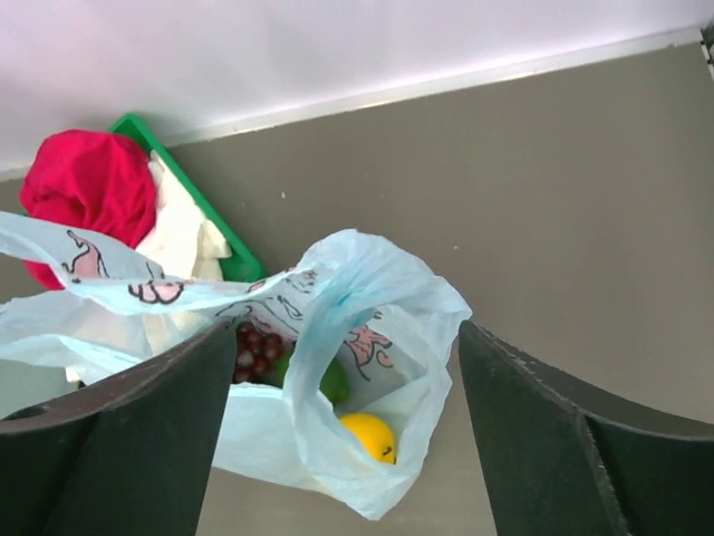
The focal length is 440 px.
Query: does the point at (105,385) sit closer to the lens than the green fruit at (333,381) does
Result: Yes
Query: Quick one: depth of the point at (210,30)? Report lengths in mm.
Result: The point at (210,30) sits about 531 mm away.
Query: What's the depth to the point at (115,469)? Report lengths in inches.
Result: About 3 in.
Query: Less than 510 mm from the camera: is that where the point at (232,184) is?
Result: No
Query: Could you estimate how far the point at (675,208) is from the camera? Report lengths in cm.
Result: The point at (675,208) sits about 48 cm away.
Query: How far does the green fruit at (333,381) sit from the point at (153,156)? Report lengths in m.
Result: Roughly 0.44 m in a straight line.
